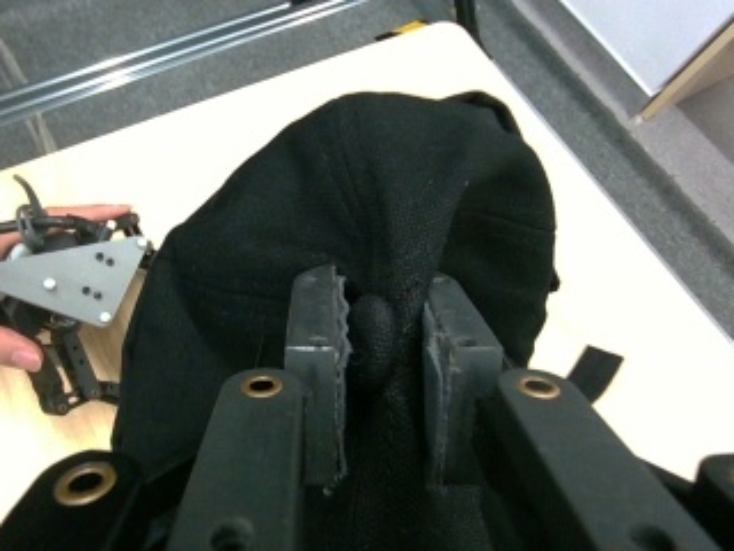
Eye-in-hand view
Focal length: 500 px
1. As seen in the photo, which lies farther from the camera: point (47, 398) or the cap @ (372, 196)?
point (47, 398)
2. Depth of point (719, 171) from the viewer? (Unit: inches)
56.0
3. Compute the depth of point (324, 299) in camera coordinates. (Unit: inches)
3.6
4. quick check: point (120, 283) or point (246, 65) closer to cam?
point (120, 283)
